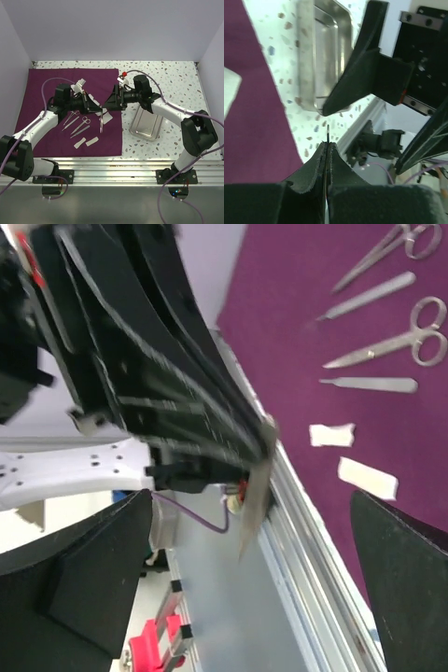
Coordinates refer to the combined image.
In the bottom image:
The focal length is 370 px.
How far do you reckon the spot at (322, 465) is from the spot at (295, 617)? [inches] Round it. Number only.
8
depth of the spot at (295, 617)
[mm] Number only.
441
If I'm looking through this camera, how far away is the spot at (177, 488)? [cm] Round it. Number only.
50
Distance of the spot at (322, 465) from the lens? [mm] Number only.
394
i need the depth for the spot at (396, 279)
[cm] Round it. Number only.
30
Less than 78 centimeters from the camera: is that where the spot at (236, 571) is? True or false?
true
